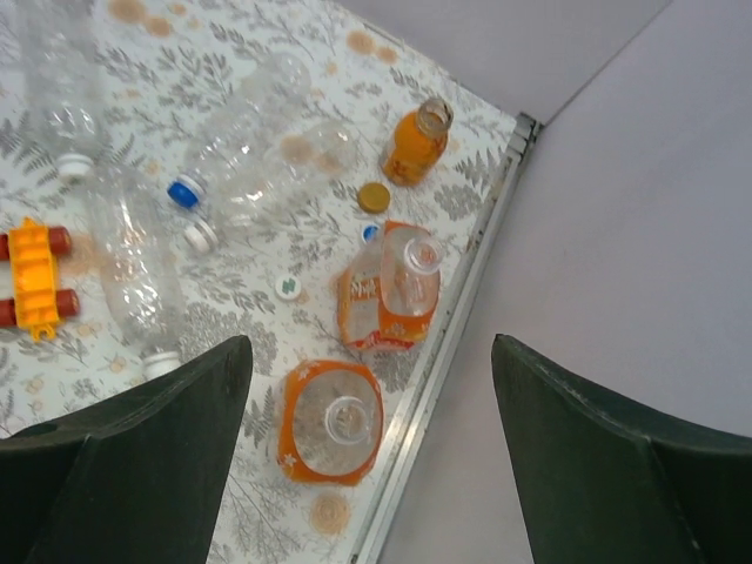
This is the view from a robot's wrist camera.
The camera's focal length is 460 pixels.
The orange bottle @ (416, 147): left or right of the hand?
The orange bottle @ (416, 147)? right.
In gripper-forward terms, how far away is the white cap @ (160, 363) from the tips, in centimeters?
13.2 cm from the fingertips.
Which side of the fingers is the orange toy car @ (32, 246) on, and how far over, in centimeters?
Probably 32.4 cm left.
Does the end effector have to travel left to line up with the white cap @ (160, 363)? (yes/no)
yes
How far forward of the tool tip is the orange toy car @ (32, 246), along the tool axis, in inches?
Around 8.8 in to go.
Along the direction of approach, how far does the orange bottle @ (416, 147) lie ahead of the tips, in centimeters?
37.1 cm.
